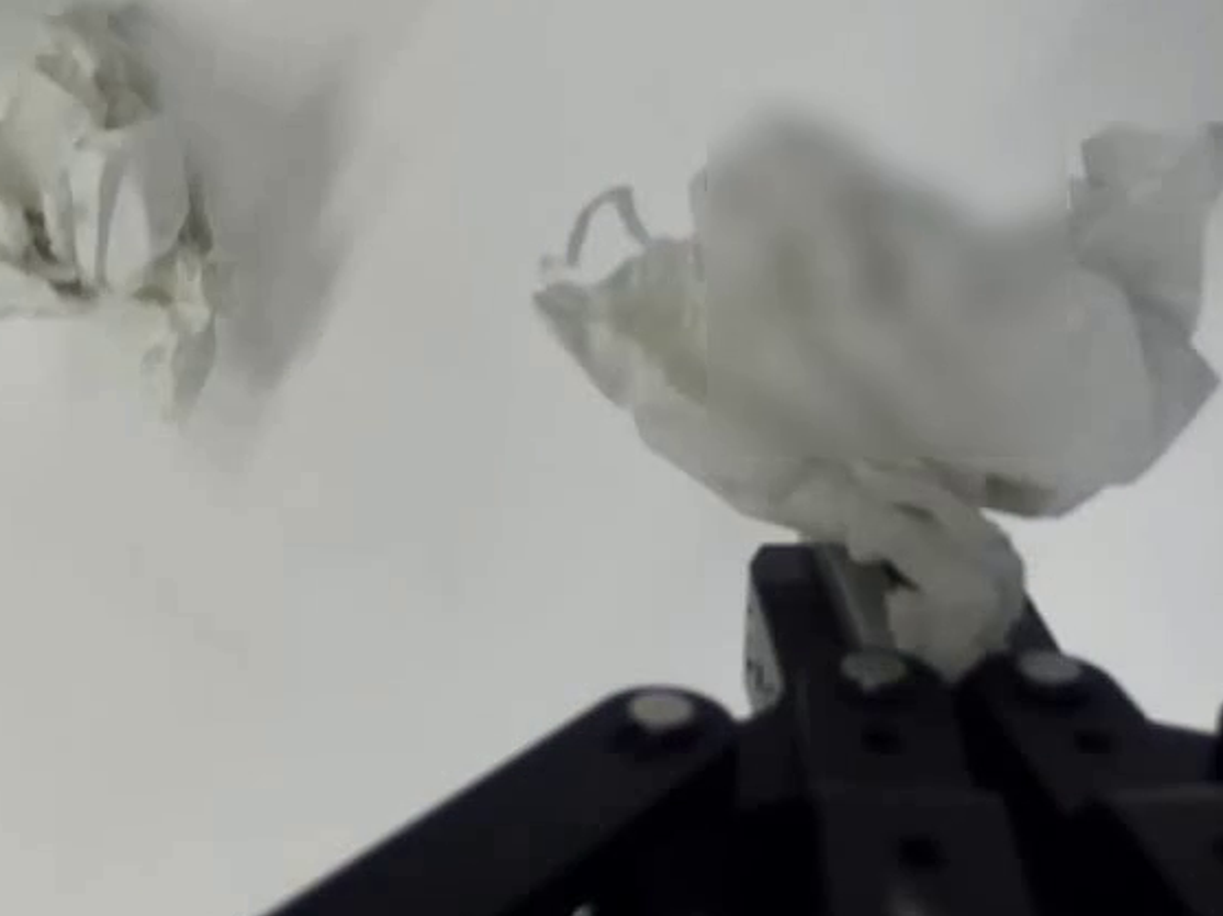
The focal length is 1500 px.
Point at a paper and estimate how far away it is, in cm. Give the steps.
Position in the image: (66, 185)
Endpoints: (18, 83), (171, 413)
Size in the image = sqrt((171 - 18)**2 + (413 - 83)**2) = 364 px
Actual size ~ 6.2 cm
Depth = focal length * actual size / size in the image = 1500 * 6.2 / 364 = 25.5 cm
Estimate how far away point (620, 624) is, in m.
0.31
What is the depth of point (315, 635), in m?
0.30
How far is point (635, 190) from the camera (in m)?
0.26
